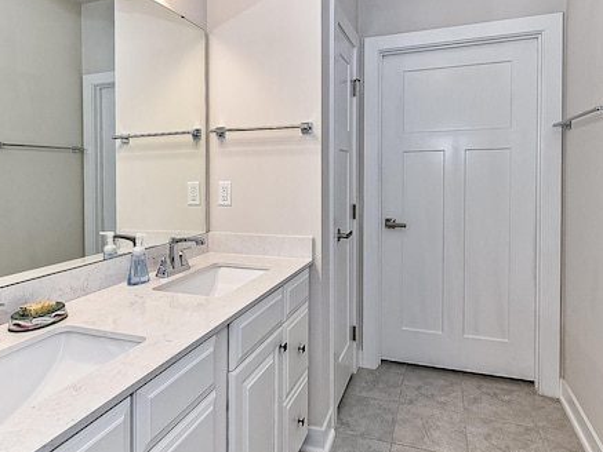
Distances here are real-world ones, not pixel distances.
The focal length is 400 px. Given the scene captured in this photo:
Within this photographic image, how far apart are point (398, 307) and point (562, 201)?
1.15m

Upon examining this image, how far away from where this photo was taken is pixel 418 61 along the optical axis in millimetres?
2395

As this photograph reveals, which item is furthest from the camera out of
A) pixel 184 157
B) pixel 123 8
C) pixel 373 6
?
pixel 373 6

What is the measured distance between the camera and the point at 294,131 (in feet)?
5.73

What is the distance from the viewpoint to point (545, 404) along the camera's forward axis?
223 centimetres

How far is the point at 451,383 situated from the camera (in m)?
2.45

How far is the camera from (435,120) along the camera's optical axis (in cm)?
242

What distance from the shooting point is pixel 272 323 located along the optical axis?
56.4 inches

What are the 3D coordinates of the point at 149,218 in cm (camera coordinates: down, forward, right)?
(-4, 168, -63)

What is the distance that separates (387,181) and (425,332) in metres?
1.00

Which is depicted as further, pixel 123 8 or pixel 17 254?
pixel 123 8

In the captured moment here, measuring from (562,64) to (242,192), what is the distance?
6.06 ft

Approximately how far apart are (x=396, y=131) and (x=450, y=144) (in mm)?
339

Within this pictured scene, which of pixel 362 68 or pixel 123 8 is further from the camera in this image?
pixel 362 68

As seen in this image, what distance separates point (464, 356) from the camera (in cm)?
254

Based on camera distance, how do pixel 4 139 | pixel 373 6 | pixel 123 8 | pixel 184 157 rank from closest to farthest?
pixel 4 139
pixel 123 8
pixel 184 157
pixel 373 6

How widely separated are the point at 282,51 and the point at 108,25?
70 centimetres

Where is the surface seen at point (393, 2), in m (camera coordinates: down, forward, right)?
(-1.41, 2.37, 0.58)

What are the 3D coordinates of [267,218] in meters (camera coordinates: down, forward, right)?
(-0.04, 1.85, -0.16)

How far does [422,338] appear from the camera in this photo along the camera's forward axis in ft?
8.59

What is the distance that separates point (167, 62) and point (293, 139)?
64cm

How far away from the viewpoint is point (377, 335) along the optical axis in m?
2.65

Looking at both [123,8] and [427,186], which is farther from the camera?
[427,186]
